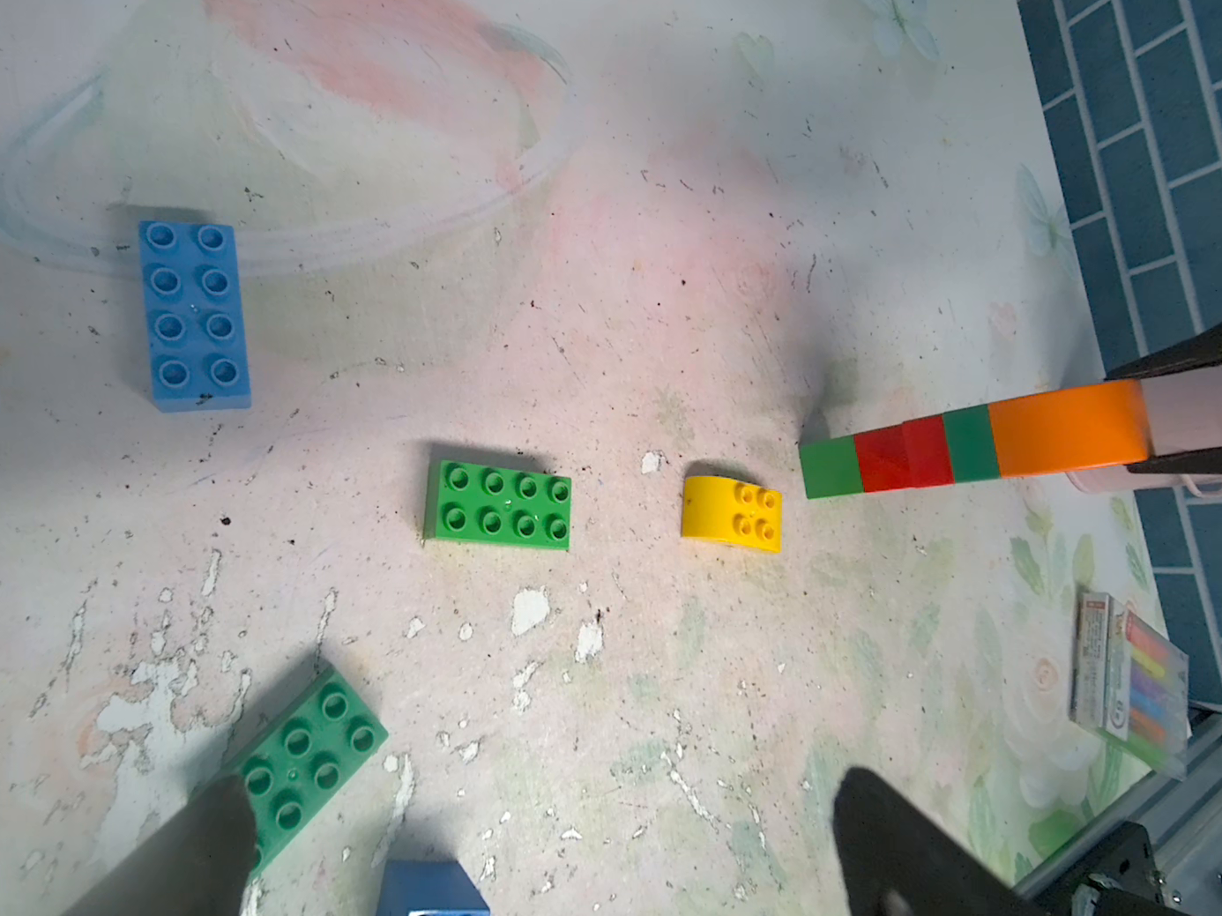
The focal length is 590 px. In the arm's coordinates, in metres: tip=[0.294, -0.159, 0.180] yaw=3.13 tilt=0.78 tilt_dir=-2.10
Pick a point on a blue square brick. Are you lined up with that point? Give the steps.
Blue square brick: pixel (188, 257)
Spot straight below the gripper: (360, 649)
Error right in the image ~ -0.074 m
Error up in the image ~ 0.136 m
Image right, in the arm's axes = (cos(yaw), sin(yaw)) = (cos(3.13), sin(3.13)) = (-1.000, 0.012)
Image up, in the arm's axes = (-sin(yaw), cos(yaw)) = (-0.012, -1.000)
Move = error right * image right + error up * image up = -0.074 * (-1.000, 0.012) + 0.136 * (-0.012, -1.000) = (0.072, -0.137) m
New position = tip + move = (0.294, -0.159) + (0.072, -0.137) = (0.366, -0.296) m
Length of the move = sqrt(0.072**2 + (-0.137)**2) = 0.155 m
Lined up (within 0.02 m)? 0.155 >= 0.02, so no
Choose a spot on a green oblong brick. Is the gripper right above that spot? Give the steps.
Green oblong brick: pixel (829, 459)
Spot straight below the gripper: (360, 649)
Error right in the image ~ 0.257 m
Error up in the image ~ 0.088 m
Image right, in the arm's axes = (cos(yaw), sin(yaw)) = (cos(3.13), sin(3.13)) = (-1.000, 0.012)
Image up, in the arm's axes = (-sin(yaw), cos(yaw)) = (-0.012, -1.000)
Move = error right * image right + error up * image up = 0.257 * (-1.000, 0.012) + 0.088 * (-0.012, -1.000) = (-0.258, -0.085) m
New position = tip + move = (0.294, -0.159) + (-0.258, -0.085) = (0.036, -0.244) m
Length of the move = sqrt((-0.258)**2 + (-0.085)**2) = 0.272 m
Lined up (within 0.02 m)? 0.272 >= 0.02, so no
